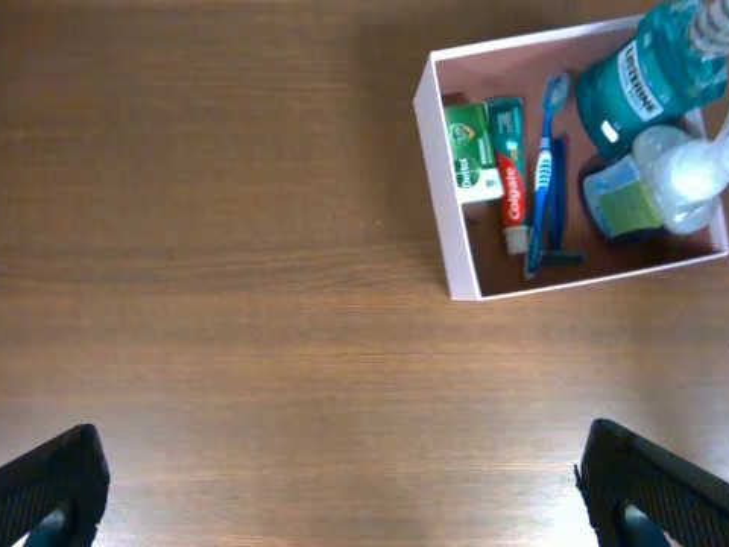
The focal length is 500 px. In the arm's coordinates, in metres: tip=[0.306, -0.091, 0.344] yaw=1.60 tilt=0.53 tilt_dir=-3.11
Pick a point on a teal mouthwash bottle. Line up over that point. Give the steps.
Teal mouthwash bottle: pixel (662, 76)
Where the gripper would land: (346, 341)
Error right in the picture: about 0.221 m
Error up in the picture: about 0.193 m
Picture right, in the arm's axes = (cos(yaw), sin(yaw)) = (cos(1.60), sin(1.60)) = (-0.029, 1.000)
Picture up, in the arm's axes = (-sin(yaw), cos(yaw)) = (-1.000, -0.029)
Move = error right * picture right + error up * picture up = 0.221 * (-0.029, 1.000) + 0.193 * (-1.000, -0.029) = (-0.199, 0.215) m
Goal = tip + move = (0.306, -0.091) + (-0.199, 0.215) = (0.107, 0.124) m
Distance to move = sqrt((-0.199)^2 + 0.215^2) = 0.293 m
Already lined up (within 0.02 m)? 0.293 >= 0.02, so no
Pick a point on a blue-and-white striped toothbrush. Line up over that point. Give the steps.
Blue-and-white striped toothbrush: pixel (558, 85)
Where the gripper would land: (346, 341)
Error right in the picture: about 0.190 m
Error up in the picture: about 0.232 m
Picture right, in the arm's axes = (cos(yaw), sin(yaw)) = (cos(1.60), sin(1.60)) = (-0.029, 1.000)
Picture up, in the arm's axes = (-sin(yaw), cos(yaw)) = (-1.000, -0.029)
Move = error right * picture right + error up * picture up = 0.190 * (-0.029, 1.000) + 0.232 * (-1.000, -0.029) = (-0.238, 0.183) m
Goal = tip + move = (0.306, -0.091) + (-0.238, 0.183) = (0.068, 0.092) m
Distance to move = sqrt((-0.238)^2 + 0.183^2) = 0.300 m
Already lined up (within 0.02 m)? 0.300 >= 0.02, so no
